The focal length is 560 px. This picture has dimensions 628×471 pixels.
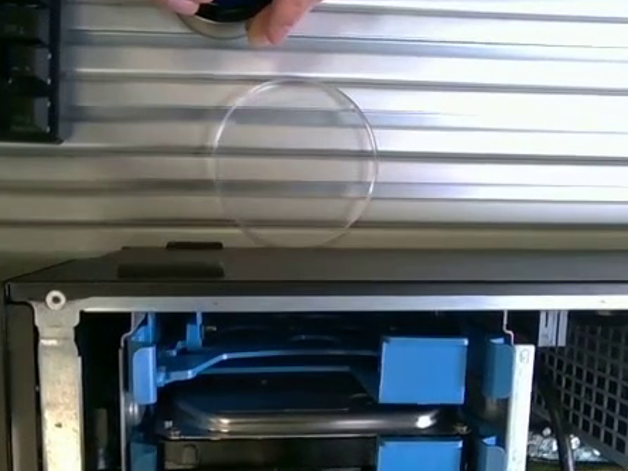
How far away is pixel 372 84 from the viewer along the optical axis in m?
0.329

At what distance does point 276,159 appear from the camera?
0.321 m

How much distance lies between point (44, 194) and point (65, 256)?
0.120 ft

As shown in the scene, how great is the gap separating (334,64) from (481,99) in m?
0.089

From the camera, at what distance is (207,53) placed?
313mm

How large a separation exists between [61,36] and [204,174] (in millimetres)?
107

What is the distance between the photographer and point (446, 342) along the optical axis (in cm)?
16.8

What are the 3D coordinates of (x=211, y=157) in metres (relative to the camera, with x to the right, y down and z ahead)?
(-0.058, -0.044, 0.315)

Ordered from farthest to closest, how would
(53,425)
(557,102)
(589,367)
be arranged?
(557,102)
(589,367)
(53,425)

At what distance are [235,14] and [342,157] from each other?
9.6 centimetres

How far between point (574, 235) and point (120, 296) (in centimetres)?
29.6

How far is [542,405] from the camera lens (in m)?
0.253

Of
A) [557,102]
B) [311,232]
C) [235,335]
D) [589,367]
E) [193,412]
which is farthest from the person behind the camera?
[557,102]

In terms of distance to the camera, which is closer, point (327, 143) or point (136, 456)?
point (136, 456)

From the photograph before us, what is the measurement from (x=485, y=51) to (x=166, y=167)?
0.196 m

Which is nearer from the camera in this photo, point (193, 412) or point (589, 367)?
point (193, 412)

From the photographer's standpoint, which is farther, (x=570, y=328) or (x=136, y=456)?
(x=570, y=328)

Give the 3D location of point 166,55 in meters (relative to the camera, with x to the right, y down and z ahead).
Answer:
(-0.082, -0.099, 0.309)

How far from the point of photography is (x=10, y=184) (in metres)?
0.297

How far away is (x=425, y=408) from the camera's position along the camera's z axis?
0.181 meters

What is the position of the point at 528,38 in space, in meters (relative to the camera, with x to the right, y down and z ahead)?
(0.123, -0.113, 0.344)

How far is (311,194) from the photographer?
0.325 m

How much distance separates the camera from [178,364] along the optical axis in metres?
0.172
